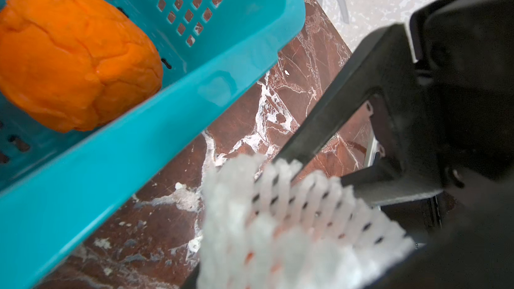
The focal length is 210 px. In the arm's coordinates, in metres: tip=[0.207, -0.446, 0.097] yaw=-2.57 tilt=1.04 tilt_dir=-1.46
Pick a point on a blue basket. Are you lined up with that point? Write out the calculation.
Blue basket: at (219, 23)
Spot straight below the gripper: (206, 251)
Error right in the image ≈ -0.032 m, after correcting for the viewing angle (in raw pixels, the point is right of the landing spot)
Error up in the image ≈ 0.144 m
Image right, in the arm's axes = (cos(yaw), sin(yaw)) = (cos(-2.57), sin(-2.57)) = (-0.841, -0.541)
Image up, in the arm's axes = (-sin(yaw), cos(yaw)) = (0.541, -0.841)
Move = error right · image right + error up · image up = -0.032 · (-0.841, -0.541) + 0.144 · (0.541, -0.841) = (0.105, -0.104) m
Goal = tip + move = (0.207, -0.446) + (0.105, -0.104) = (0.312, -0.550) m
Length of the move = √(0.105² + (-0.104)²) = 0.148 m
Lined up (within 0.02 m)? 0.148 ≥ 0.02, so no
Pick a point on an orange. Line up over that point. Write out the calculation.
Orange: at (78, 64)
Spot straight below the gripper: (206, 251)
Error right in the image ≈ -0.090 m
Error up in the image ≈ 0.071 m
Image right, in the arm's axes = (cos(yaw), sin(yaw)) = (cos(-2.57), sin(-2.57)) = (-0.841, -0.541)
Image up, in the arm's axes = (-sin(yaw), cos(yaw)) = (0.541, -0.841)
Move = error right · image right + error up · image up = -0.090 · (-0.841, -0.541) + 0.071 · (0.541, -0.841) = (0.114, -0.011) m
Goal = tip + move = (0.207, -0.446) + (0.114, -0.011) = (0.321, -0.457) m
Length of the move = √(0.114² + (-0.011)²) = 0.115 m
Lined up already (within 0.02 m)? 0.115 ≥ 0.02, so no
